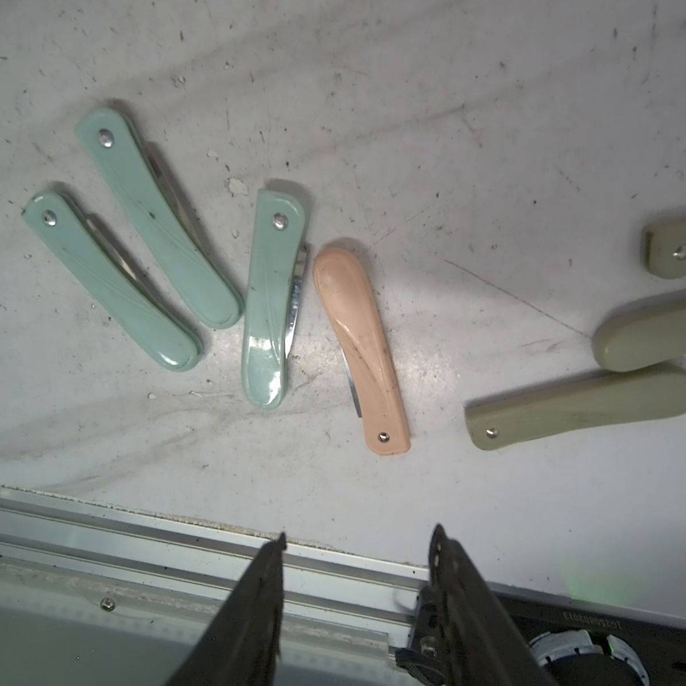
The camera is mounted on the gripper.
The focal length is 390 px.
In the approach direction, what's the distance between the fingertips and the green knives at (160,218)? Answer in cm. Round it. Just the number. 11
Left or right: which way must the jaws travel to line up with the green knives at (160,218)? left
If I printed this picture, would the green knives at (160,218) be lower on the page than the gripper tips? no
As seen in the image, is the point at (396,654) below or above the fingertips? below
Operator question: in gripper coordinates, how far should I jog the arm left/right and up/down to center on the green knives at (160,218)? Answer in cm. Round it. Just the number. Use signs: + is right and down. [-9, -6]
